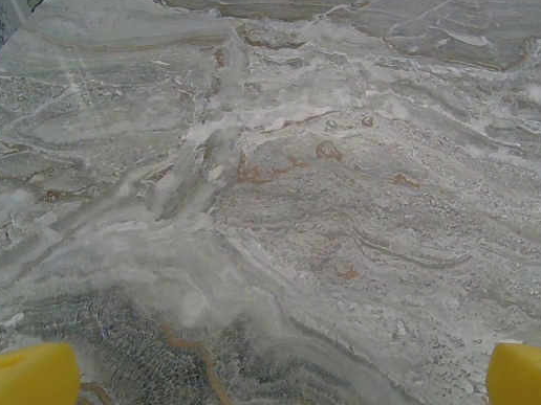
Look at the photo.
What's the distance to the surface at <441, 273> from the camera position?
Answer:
17.4 centimeters
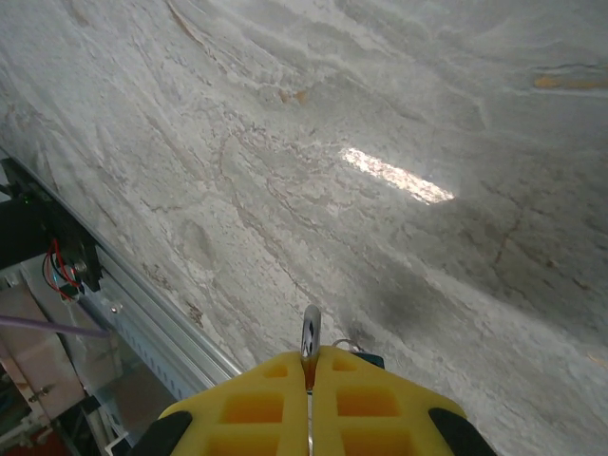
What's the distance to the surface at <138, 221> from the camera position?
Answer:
24.5 centimeters
